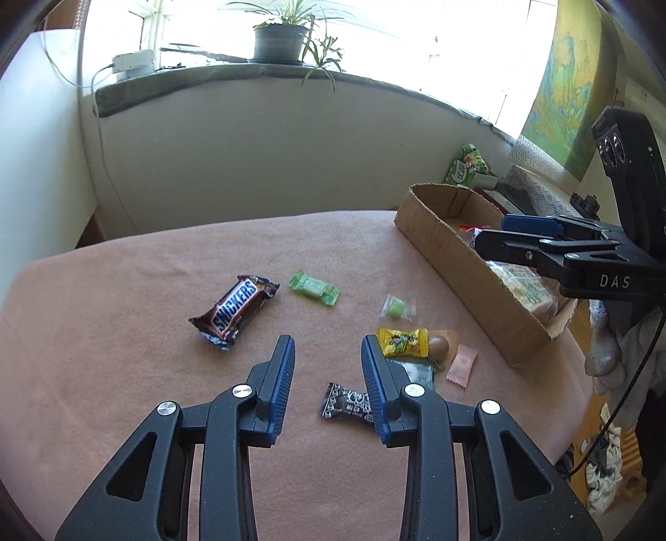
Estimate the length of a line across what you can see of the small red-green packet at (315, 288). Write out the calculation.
True span ≈ 4.8 cm
Edge pixels: (292, 277), (337, 299)
Span in the image = √((337 − 292)² + (299 − 277)²) = 50 px
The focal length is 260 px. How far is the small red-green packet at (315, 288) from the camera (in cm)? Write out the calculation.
Depth = focal length × true span / span in the image = 260 × 4.8 / 50 = 25.0 cm
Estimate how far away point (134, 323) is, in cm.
18.0
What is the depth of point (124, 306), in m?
0.188
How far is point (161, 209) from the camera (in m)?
0.583
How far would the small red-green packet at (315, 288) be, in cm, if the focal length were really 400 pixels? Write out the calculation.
Depth = focal length × true span / span in the image = 400 × 4.8 / 50 = 38.4 cm
